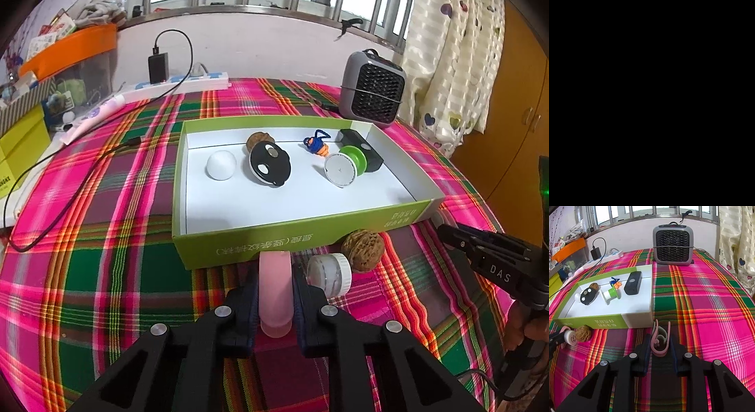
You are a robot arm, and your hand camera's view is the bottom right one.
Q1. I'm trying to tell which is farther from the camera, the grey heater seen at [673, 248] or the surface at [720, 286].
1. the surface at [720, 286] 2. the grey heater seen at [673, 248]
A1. 2

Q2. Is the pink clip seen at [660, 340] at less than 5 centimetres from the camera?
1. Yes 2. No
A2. 2

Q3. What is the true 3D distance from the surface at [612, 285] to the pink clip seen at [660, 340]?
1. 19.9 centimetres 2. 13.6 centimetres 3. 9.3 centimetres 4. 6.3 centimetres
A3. 2

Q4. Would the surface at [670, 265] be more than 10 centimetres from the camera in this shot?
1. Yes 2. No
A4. 1

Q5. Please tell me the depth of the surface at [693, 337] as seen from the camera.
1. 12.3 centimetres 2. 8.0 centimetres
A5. 1

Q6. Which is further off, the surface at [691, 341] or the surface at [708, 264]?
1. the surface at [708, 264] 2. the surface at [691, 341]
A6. 1

